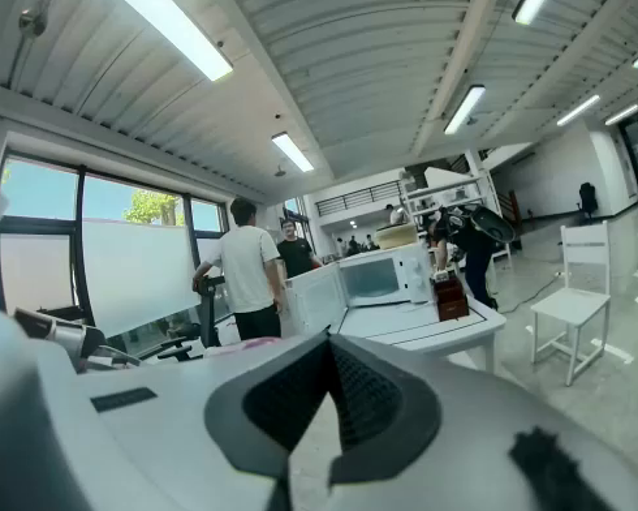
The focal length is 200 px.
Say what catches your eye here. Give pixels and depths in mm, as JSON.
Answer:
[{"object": "microwave", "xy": [382, 277], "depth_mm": 885}]

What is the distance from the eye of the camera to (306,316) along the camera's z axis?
28.11 inches

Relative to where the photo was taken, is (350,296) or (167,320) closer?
(350,296)

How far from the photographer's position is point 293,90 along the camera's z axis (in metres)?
1.695

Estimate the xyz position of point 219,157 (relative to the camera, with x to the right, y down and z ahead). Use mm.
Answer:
(-1573, -1493, 2665)

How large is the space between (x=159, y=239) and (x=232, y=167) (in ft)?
5.451

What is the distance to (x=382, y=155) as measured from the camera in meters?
3.681

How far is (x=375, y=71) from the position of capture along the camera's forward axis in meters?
1.526

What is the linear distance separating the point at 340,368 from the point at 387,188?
4.225 m

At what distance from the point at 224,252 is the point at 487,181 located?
473.0 cm

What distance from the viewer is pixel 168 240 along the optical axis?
2596 mm

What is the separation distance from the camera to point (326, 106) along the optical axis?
2.031 meters

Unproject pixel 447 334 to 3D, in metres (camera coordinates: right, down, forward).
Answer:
(0.364, 0.235, 0.487)

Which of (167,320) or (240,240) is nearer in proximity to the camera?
(240,240)

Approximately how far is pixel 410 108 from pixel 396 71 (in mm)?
845

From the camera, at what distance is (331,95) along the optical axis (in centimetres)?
186.8

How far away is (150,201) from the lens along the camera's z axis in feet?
7.998

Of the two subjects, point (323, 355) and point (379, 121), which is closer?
point (323, 355)
